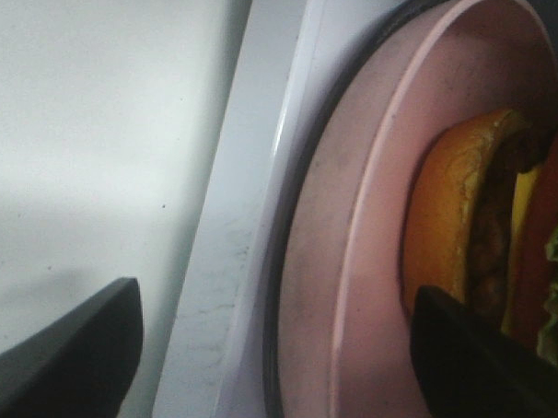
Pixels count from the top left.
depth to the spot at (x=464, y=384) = 97 millimeters.
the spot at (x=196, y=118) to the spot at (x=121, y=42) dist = 38 millimeters.
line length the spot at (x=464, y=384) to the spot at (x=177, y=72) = 138 millimeters.
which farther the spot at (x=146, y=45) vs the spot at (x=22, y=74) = The spot at (x=146, y=45).
